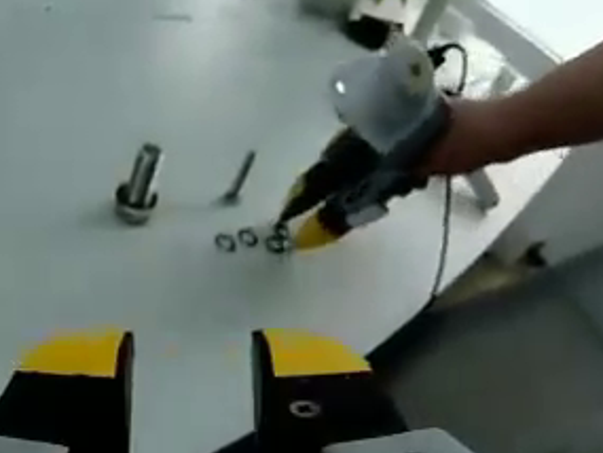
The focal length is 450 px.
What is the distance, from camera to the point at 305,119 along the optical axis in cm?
59.5

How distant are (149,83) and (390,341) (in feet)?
1.289

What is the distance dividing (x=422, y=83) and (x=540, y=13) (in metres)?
2.655

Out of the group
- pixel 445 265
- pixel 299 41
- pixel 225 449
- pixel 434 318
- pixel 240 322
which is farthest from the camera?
pixel 299 41

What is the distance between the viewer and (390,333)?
40.1cm

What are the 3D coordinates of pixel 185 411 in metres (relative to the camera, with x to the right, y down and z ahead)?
(-0.067, 0.123, 0.269)

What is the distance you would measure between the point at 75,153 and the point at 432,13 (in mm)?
1165

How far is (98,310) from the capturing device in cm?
28.5

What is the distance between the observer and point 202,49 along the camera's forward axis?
0.612 meters

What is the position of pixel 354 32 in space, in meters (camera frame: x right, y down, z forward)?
(0.139, -0.438, 0.974)

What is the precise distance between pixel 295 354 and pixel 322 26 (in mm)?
969

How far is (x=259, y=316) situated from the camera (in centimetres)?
34.8

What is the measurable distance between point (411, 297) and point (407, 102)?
0.730 ft

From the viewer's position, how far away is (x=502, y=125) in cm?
32.5

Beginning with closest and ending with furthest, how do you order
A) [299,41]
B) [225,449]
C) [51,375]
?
1. [51,375]
2. [225,449]
3. [299,41]

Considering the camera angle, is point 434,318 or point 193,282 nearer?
point 193,282

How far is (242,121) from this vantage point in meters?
0.524

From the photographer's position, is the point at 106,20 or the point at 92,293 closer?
the point at 92,293

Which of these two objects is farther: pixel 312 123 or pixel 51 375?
pixel 312 123

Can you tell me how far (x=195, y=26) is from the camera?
66.3cm

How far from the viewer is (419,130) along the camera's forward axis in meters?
0.318

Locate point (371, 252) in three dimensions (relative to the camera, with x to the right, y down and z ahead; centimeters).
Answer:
(7.3, 2.9, 46.5)

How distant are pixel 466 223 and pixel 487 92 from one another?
805mm
